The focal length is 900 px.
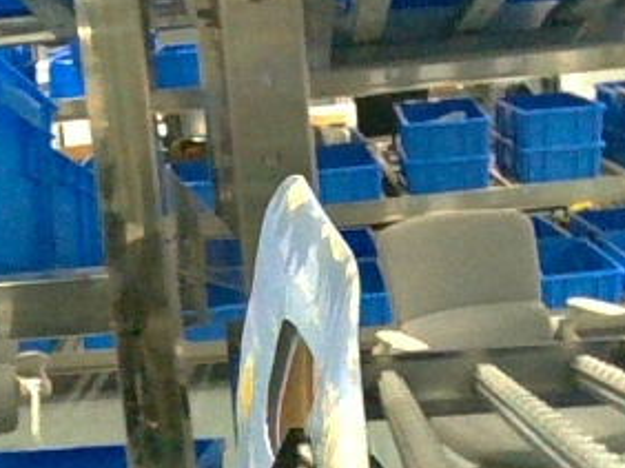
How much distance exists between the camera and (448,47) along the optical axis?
127.6 cm

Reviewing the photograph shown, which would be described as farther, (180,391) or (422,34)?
(422,34)

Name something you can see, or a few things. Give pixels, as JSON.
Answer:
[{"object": "flower gift bag", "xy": [302, 371]}]

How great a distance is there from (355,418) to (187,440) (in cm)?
49.1

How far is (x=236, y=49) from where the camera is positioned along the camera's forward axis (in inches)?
21.67

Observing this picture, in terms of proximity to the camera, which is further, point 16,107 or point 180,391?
point 16,107

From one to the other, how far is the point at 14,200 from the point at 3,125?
60mm

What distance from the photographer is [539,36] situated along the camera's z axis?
127.9cm

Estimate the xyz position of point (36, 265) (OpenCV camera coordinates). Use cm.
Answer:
(-23.8, 2.7, 75.4)

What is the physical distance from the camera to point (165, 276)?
0.544m

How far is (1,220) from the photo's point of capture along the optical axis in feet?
2.172

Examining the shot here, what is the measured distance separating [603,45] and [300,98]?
84.4 cm

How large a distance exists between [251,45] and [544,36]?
0.827 metres

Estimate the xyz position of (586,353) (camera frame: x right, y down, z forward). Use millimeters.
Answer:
(399, 177, 1351)

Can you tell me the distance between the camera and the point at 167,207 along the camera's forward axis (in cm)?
55.8

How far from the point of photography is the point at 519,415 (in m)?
1.069

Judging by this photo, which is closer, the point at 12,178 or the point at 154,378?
the point at 154,378

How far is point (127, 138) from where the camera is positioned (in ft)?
1.731
